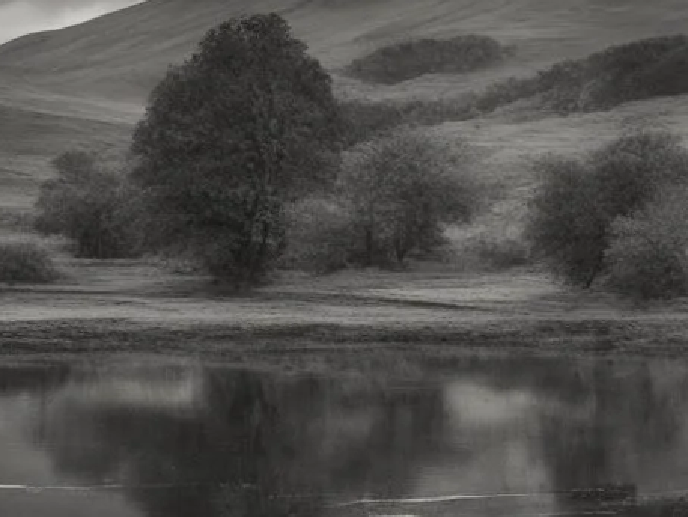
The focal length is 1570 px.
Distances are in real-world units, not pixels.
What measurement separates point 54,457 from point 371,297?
1559 inches

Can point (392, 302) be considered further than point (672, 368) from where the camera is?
Yes

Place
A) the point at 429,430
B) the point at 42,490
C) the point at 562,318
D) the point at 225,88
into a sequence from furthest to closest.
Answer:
the point at 225,88, the point at 562,318, the point at 429,430, the point at 42,490

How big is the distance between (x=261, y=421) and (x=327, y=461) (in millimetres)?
6437

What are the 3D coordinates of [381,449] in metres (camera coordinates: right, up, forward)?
(0.91, -4.72, 38.96)

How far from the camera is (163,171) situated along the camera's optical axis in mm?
78267

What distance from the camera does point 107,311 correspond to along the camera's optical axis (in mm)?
69111

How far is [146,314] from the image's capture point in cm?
6820

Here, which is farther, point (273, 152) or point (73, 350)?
point (273, 152)

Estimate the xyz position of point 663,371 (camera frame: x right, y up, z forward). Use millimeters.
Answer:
(10853, -3865, 54792)

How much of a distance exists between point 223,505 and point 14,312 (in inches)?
1504

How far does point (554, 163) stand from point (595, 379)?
29276 mm

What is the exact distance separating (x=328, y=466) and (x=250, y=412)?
8.63m

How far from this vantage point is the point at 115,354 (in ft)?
192

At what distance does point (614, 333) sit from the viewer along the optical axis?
207 ft

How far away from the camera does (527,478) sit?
35655 mm

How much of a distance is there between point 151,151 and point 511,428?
40737 mm

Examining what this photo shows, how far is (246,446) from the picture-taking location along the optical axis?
129ft

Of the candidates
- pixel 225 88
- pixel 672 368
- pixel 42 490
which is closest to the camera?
pixel 42 490

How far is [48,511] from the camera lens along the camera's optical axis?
3117 centimetres

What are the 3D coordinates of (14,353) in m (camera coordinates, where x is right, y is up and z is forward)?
(-12.43, -3.58, 58.41)

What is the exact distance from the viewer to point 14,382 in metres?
50.9
